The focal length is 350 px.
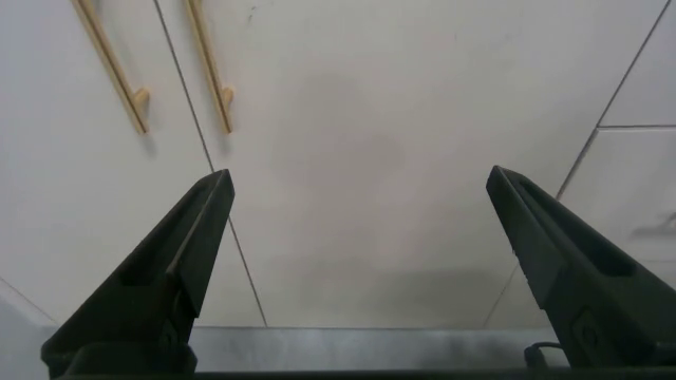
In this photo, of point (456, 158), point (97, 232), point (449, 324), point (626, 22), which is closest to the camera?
point (626, 22)

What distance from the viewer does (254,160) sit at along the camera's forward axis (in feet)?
1.099

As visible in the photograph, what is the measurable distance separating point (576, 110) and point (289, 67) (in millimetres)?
255

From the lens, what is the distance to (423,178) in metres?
0.354

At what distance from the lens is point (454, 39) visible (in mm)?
254

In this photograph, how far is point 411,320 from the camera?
1.972ft

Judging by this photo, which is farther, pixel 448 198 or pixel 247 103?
pixel 448 198

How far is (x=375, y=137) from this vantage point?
316mm

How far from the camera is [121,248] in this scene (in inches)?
17.28

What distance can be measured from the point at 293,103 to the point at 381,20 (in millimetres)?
98

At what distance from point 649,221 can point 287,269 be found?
46.8 centimetres

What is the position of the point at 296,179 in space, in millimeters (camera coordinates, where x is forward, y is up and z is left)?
(353, 15, 42)

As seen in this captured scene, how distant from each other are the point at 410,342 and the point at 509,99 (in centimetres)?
57.9

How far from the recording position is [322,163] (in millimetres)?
338

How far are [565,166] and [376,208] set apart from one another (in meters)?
0.201

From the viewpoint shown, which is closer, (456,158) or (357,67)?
(357,67)

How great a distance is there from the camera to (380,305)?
1.833ft

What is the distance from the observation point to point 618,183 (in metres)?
0.362

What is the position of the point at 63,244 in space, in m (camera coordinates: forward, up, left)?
(0.431, -0.065, 0.353)

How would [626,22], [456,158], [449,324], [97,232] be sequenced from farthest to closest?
[449,324], [97,232], [456,158], [626,22]

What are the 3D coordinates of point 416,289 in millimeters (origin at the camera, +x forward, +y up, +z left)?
(521, -148, -124)

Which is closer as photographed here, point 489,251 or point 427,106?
point 427,106

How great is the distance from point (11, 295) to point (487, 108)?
0.727 metres
